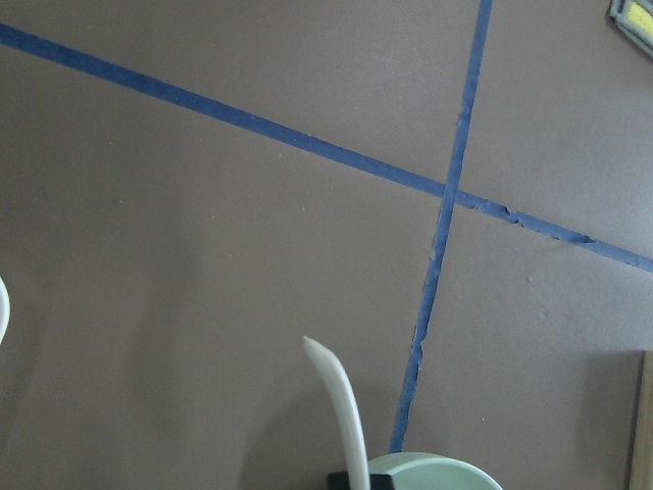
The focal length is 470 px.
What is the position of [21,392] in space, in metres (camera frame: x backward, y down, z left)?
(-0.235, 0.072, 0.151)

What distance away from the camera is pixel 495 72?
34.2cm

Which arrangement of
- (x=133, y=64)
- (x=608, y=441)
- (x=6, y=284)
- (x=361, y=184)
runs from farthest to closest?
(x=608, y=441), (x=361, y=184), (x=133, y=64), (x=6, y=284)

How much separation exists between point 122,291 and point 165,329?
30mm

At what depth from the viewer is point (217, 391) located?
0.876 feet

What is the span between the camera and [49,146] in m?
0.24

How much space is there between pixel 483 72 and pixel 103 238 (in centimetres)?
27.3

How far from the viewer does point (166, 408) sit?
0.26 m

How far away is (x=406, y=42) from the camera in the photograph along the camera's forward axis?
1.041 feet

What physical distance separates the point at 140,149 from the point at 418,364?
0.21 meters

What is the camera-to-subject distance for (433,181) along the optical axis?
0.32 metres

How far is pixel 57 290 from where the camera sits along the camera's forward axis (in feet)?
0.79

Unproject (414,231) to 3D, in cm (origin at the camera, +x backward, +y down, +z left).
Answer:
(-31.4, -1.1, -5.8)

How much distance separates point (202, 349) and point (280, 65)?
17.3 cm

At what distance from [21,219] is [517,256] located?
1.019ft

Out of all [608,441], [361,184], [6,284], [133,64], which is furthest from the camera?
[608,441]

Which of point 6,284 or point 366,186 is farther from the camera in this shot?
point 366,186

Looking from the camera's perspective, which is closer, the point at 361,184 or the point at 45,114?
the point at 45,114

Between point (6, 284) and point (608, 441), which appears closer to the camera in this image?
point (6, 284)

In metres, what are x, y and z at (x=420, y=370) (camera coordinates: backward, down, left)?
(-0.312, 0.080, -0.062)

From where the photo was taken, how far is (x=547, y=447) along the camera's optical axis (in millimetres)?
347

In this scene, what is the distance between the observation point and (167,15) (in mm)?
265

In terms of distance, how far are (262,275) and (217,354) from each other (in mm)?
51
